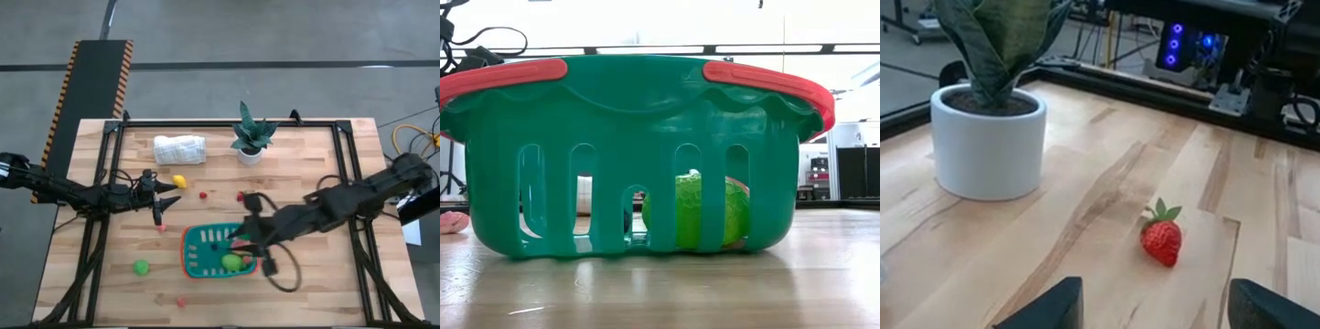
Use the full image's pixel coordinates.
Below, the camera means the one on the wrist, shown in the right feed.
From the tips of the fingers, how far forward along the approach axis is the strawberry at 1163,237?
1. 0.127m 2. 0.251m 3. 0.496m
2.
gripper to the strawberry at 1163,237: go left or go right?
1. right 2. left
1.
